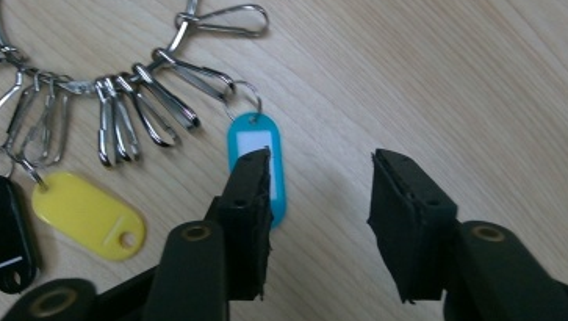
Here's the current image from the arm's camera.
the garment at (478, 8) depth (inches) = No garment in view.
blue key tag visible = Yes.
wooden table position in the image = (471, 61)
